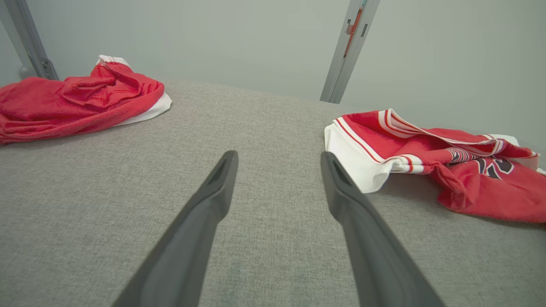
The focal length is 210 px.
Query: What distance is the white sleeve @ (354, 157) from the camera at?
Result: 0.267 m
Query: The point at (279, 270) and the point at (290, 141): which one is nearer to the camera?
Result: the point at (279, 270)
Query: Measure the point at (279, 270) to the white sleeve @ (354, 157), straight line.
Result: 0.169 m
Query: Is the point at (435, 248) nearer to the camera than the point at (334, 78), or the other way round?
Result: the point at (435, 248)
